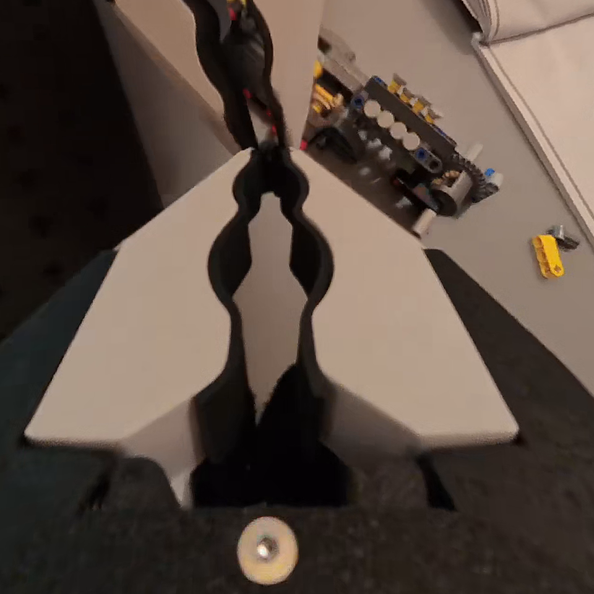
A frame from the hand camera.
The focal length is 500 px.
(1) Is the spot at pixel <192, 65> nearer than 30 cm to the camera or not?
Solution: yes
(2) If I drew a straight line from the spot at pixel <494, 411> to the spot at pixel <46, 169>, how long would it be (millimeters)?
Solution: 202 mm
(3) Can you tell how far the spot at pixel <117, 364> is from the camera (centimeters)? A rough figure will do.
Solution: 8 cm
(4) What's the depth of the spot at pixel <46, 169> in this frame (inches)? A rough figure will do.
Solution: 8 in
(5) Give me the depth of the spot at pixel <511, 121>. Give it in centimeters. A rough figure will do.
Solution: 30 cm
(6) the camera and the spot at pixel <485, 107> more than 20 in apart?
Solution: no
